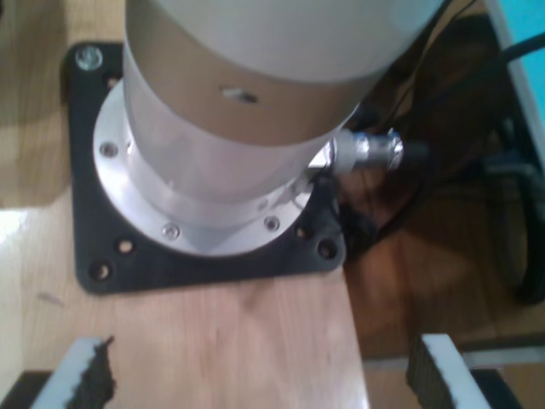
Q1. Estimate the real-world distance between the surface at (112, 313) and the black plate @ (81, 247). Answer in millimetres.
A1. It comes to 37 millimetres.

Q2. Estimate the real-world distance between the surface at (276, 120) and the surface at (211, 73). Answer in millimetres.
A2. It comes to 22 millimetres.

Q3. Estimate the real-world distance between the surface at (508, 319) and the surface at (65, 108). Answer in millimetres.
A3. It comes to 1129 millimetres.

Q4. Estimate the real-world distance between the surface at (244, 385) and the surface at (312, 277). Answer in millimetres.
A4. It comes to 70 millimetres.

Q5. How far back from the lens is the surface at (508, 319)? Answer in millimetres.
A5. Maybe 1169 millimetres.

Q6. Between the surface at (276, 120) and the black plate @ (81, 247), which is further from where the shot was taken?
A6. Probably the black plate @ (81, 247).

